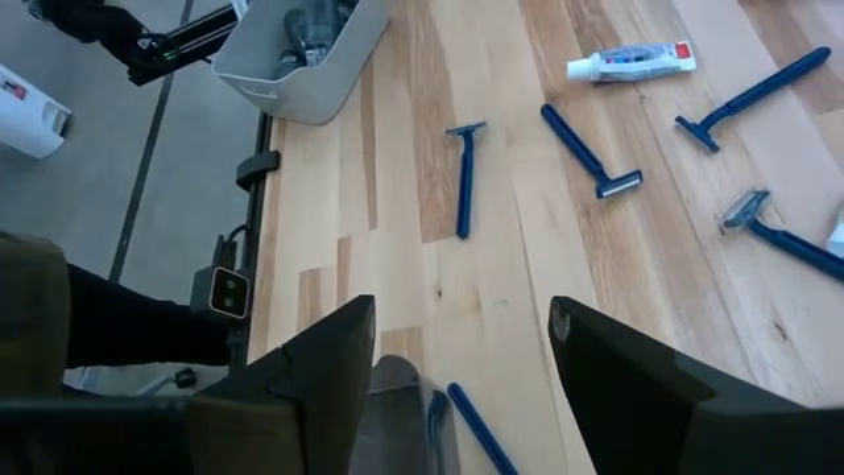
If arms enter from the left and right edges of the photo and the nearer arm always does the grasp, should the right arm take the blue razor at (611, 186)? Yes.
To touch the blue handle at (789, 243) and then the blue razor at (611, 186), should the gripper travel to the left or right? Left.
